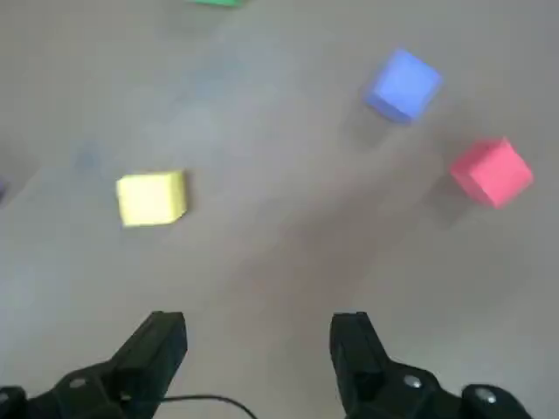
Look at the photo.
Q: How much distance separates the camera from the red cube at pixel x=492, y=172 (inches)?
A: 16.5 in
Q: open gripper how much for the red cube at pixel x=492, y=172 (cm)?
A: 7.9 cm
